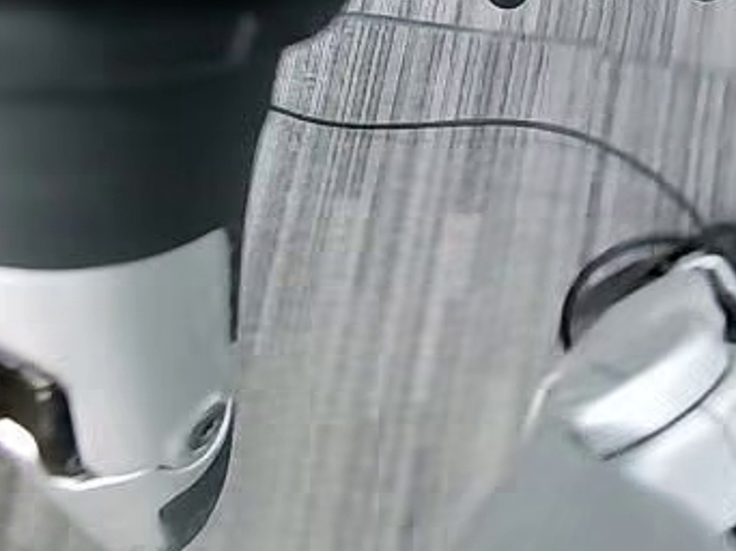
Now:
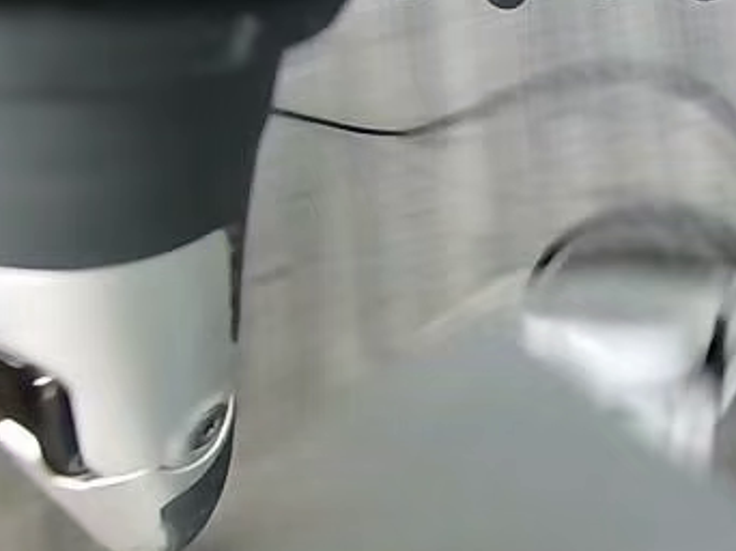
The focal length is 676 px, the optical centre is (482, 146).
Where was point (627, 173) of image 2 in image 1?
[379, 260]
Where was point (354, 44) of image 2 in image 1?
hidden
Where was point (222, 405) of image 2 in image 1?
on the gripper
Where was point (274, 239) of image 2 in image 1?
hidden
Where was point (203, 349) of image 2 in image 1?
on the gripper
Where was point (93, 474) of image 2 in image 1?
on the gripper
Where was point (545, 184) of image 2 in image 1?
[305, 250]
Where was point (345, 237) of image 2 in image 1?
hidden
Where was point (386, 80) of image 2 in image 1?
hidden
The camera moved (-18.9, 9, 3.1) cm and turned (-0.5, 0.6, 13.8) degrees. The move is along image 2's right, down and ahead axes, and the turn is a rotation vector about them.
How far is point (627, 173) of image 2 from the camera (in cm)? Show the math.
In image 1: (379, 260)
Lens distortion: small
Corrected for the turn = (379, 260) rotated by (0.5, -0.6, -13.8) degrees = (401, 276)
Parallax in x = 401 - 627 = -226 px
Pixels from centre = 401 - 482 = -81 px
Depth = (focal length * move right - pixels from centre * move ahead) / parallax = (676 * (-18.9) - (-81) * 3.1) / (-226) = (-12776.4 - (-251.1)) / (-226) = -12525.3 / (-226) = 55.4 cm
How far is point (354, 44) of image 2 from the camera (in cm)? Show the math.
In image 1: hidden, so can't triangulate
Depth: about 61.5 cm
